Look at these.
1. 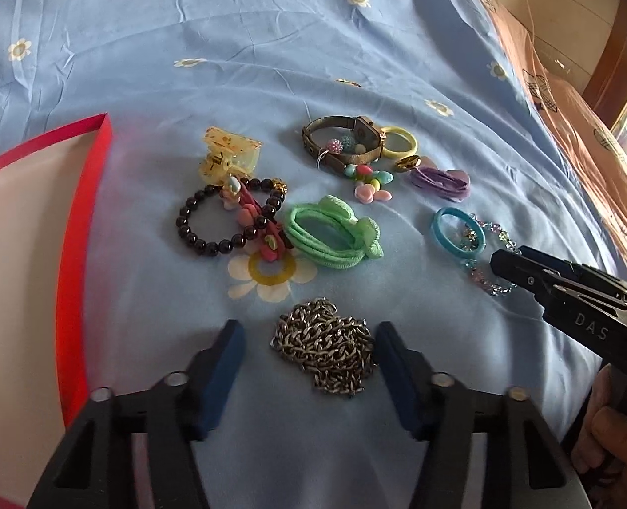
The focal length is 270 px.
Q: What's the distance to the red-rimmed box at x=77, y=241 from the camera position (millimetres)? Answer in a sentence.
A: It's about 110 millimetres away.
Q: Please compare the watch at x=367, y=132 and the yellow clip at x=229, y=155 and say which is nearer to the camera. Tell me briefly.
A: Going with the yellow clip.
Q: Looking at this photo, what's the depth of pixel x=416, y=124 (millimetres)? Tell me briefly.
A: Maybe 236 millimetres.
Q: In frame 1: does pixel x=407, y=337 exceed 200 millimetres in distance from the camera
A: no
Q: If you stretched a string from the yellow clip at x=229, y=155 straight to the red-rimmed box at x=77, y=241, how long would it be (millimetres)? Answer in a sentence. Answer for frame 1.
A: I'd say 105 millimetres.
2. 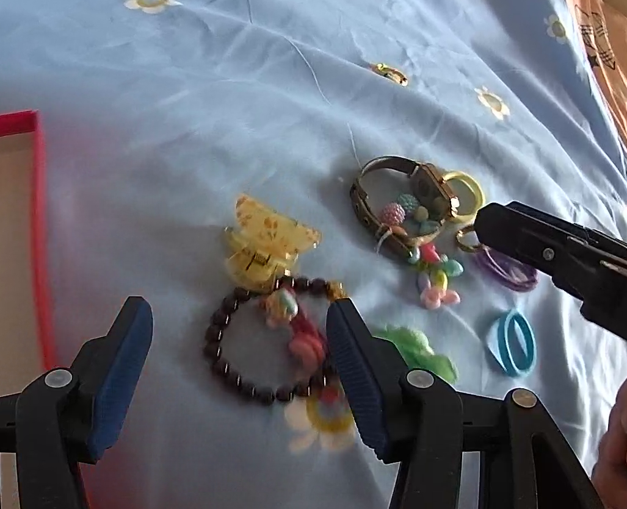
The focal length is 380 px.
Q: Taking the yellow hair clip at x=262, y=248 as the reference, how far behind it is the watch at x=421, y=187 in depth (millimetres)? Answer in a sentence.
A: That's about 61 millimetres.
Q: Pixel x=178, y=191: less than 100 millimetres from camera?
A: no
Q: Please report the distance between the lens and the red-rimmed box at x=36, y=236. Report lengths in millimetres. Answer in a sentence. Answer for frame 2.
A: The camera is 120 millimetres from the red-rimmed box at x=36, y=236.
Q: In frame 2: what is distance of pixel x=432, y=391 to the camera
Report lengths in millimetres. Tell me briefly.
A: About 78 millimetres from the camera.
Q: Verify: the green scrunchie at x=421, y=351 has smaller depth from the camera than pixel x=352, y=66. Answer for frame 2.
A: yes
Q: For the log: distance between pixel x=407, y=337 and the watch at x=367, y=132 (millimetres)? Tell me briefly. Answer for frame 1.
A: Around 157 millimetres.
